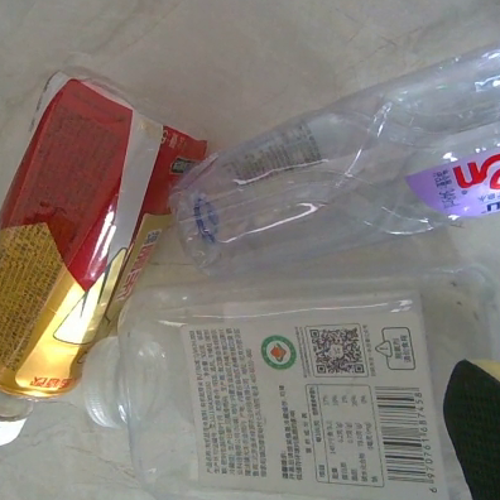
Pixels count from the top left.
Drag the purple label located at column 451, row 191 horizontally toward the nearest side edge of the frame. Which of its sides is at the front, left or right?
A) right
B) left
A
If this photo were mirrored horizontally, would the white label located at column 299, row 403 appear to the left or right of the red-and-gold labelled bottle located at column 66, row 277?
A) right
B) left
B
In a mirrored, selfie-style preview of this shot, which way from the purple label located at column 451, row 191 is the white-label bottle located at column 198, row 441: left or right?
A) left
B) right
B
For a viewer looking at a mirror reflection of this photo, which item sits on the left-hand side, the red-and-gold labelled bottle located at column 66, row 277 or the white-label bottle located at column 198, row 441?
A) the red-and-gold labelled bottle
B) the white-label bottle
B
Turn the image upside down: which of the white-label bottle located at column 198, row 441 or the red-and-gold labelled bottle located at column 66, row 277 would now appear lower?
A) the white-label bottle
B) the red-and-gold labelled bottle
B
